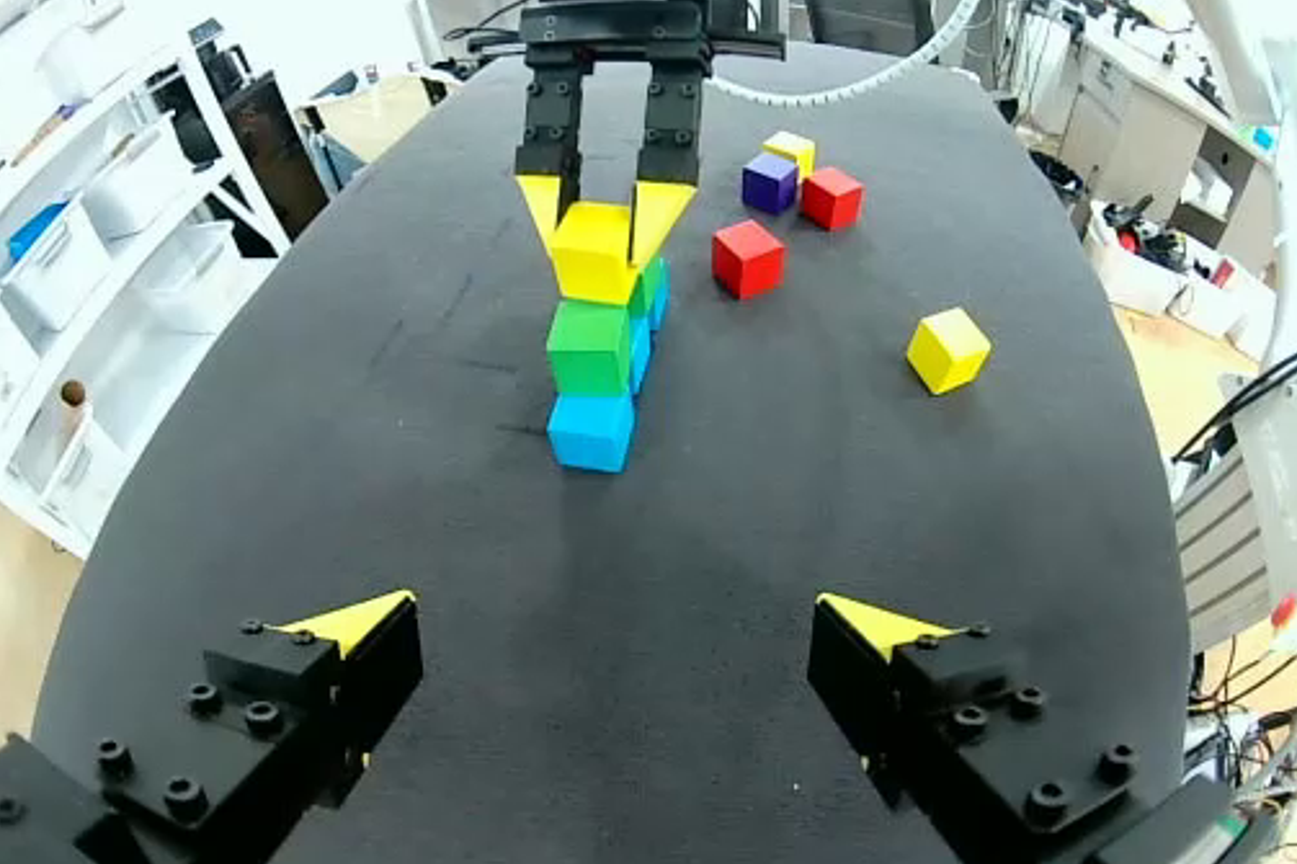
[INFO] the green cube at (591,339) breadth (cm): 3
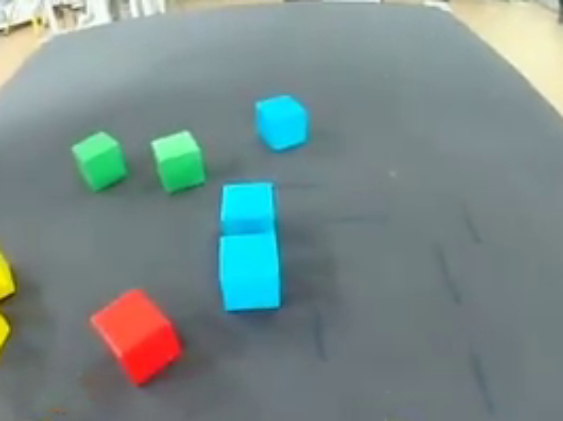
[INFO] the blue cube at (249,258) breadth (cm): 3
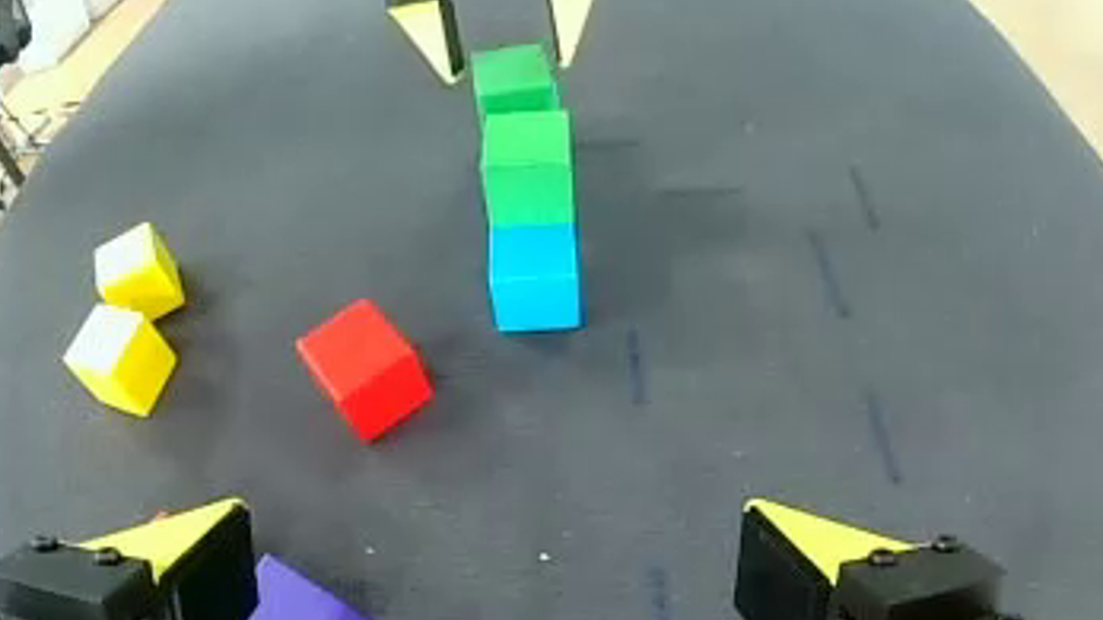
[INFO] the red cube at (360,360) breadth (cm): 3
